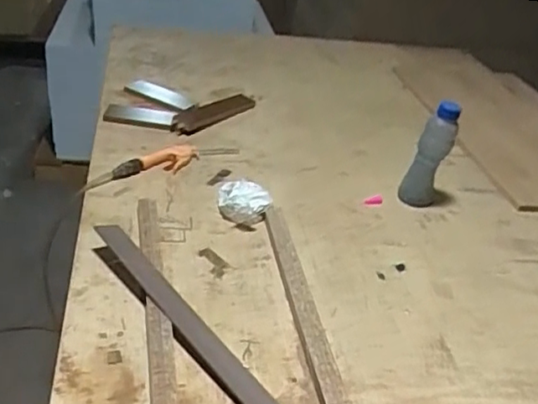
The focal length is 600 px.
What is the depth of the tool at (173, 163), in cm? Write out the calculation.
Edges: (77, 194), (229, 148)
True size across the view ~ 31.1 cm
Size in pixels = sqrt((229 - 77)**2 + (194 - 148)**2) = 159 px
Depth = focal length * true size / size in pixels = 600 * 31.1 / 159 = 117.4 cm
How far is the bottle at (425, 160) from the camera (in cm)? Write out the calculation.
Edges: (455, 102), (410, 206)
True size across the view ~ 21.4 cm
Size in pixels = sqrt((455 - 410)**2 + (206 - 102)**2) = 113 px
Depth = focal length * true size / size in pixels = 600 * 21.4 / 113 = 113.6 cm
